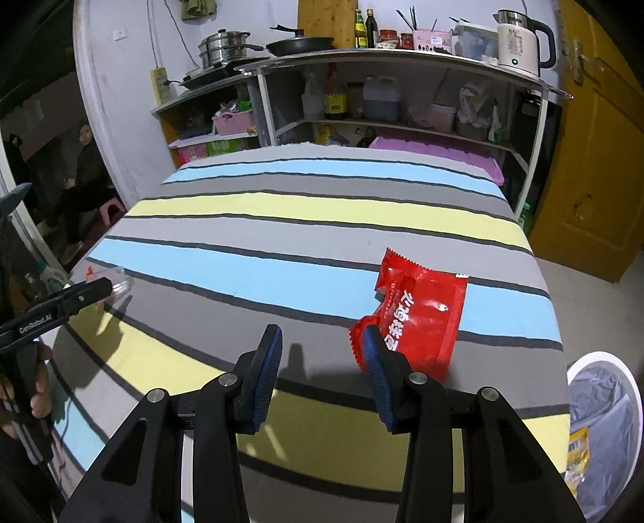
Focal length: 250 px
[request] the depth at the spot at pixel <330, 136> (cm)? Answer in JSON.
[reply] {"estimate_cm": 112.2}
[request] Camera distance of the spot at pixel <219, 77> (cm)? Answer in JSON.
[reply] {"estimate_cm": 75.8}
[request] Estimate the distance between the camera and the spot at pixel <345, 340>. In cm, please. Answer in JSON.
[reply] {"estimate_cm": 15.0}
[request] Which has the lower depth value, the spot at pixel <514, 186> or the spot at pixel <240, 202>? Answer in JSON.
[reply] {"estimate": "spot at pixel <240, 202>"}
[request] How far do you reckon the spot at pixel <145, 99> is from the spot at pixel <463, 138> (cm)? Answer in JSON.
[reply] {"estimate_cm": 155.1}
